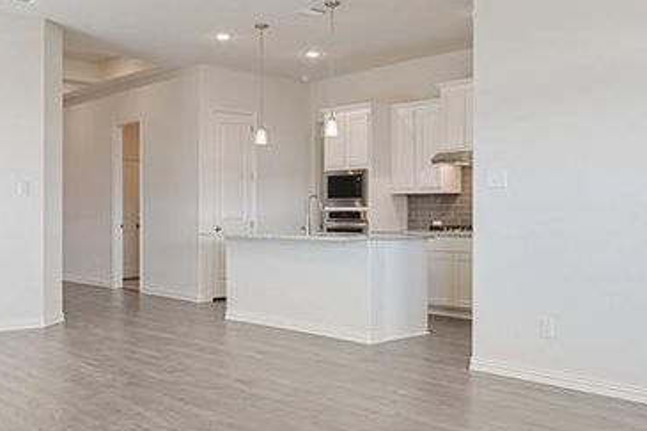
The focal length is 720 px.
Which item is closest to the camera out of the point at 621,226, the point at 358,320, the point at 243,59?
the point at 621,226

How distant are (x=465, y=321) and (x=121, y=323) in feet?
11.3

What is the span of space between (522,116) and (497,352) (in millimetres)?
1581

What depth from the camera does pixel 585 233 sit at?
4.40 m

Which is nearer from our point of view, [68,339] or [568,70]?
[568,70]

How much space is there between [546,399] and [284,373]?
1.72 m

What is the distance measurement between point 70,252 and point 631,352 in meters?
8.88

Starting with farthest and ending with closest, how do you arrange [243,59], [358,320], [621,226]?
1. [243,59]
2. [358,320]
3. [621,226]

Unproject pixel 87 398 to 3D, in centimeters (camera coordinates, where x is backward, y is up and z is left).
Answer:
(-420, -107, 138)

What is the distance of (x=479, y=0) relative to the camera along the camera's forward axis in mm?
4906

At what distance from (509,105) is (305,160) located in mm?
5384

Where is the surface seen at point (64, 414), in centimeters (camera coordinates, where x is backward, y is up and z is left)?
(-387, -107, 139)

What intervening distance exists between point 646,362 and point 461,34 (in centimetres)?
440

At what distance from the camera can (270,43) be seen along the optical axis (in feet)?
26.0

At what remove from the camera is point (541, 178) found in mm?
4606

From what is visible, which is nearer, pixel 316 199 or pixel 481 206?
pixel 481 206

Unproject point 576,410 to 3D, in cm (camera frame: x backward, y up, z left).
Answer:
(-395, -108, -141)

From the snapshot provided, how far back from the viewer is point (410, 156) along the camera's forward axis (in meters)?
8.43

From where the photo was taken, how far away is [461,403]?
409cm

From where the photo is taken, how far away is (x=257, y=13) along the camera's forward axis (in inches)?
264

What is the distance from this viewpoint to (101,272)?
10.3 metres

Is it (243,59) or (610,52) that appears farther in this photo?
(243,59)

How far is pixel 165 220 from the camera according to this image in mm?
9379
